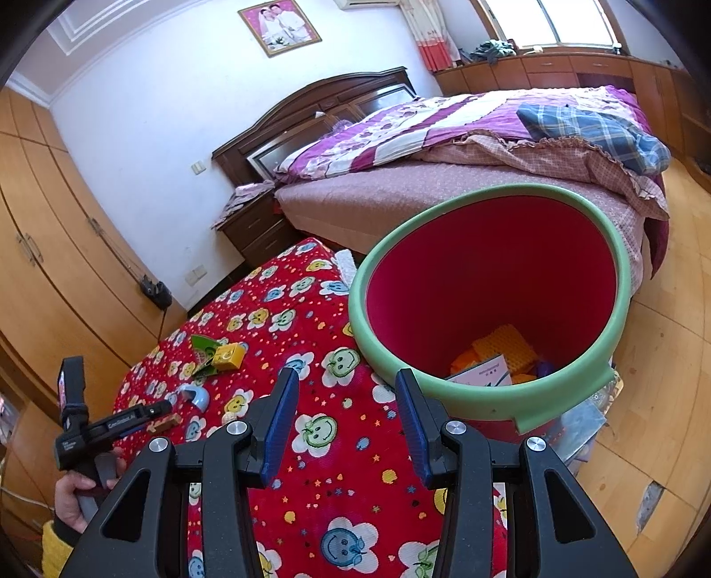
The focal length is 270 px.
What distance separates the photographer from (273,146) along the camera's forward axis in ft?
5.820

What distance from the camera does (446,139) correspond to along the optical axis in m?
0.678

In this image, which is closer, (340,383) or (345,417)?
(345,417)

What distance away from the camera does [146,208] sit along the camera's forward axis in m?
1.520

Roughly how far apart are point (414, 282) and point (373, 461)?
211 millimetres

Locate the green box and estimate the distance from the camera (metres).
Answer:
[205,346], 0.338 metres

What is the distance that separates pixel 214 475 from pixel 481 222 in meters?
0.327

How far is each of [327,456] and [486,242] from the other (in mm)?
283

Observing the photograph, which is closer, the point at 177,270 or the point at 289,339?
the point at 289,339

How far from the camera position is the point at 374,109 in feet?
6.682

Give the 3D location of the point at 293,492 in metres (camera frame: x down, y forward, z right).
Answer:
(0.128, 0.153, -0.038)

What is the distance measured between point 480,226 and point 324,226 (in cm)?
113.6

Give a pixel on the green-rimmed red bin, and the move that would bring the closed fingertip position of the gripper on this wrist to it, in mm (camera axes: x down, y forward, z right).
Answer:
(573, 396), offset (17, -16, 129)

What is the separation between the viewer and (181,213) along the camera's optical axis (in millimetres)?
1684

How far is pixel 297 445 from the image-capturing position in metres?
0.181

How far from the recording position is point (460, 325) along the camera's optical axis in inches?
14.64

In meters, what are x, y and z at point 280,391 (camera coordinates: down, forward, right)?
(0.033, 0.097, -0.026)

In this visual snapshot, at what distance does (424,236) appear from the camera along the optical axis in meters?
0.297

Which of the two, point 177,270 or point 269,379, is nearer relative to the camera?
point 269,379

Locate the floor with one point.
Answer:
[626, 430]
